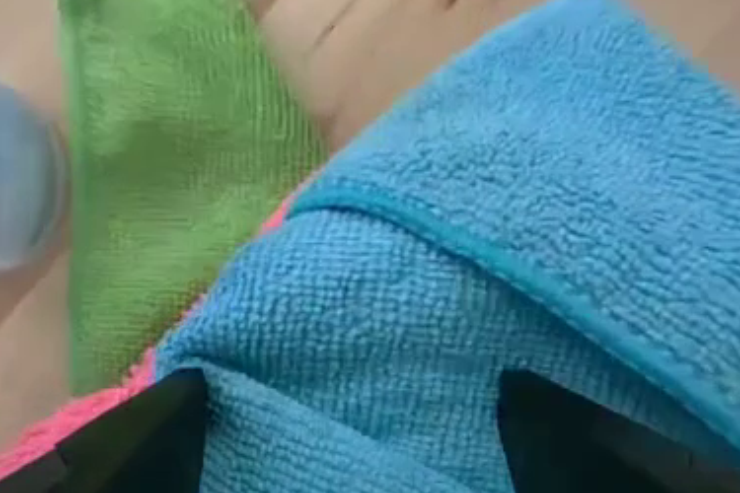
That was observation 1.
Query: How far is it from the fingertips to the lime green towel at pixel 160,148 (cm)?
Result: roughly 8.4 centimeters
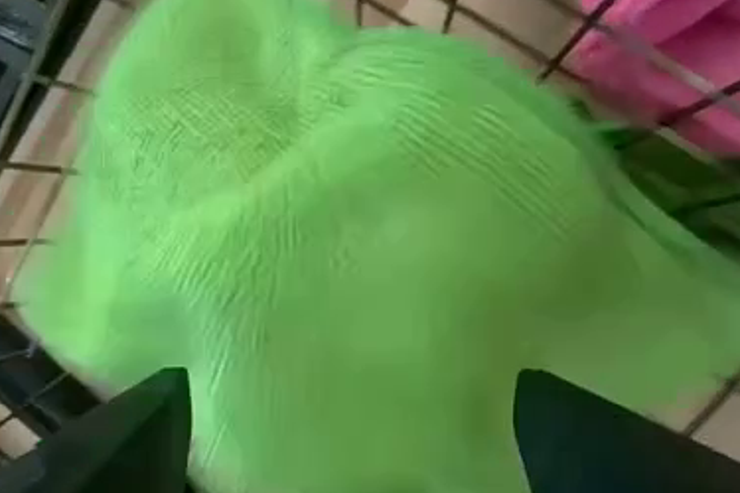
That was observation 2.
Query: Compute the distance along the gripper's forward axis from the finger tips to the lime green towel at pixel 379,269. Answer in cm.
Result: roughly 4.5 centimeters
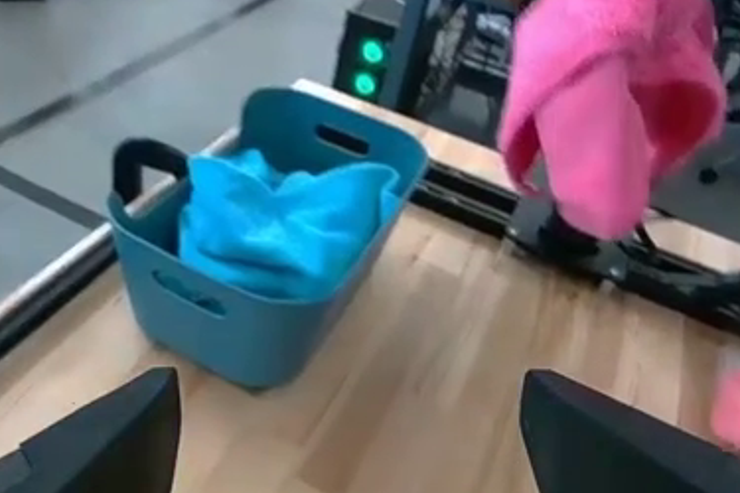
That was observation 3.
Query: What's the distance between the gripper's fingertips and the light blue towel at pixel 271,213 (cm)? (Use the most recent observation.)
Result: roughly 43.6 centimeters
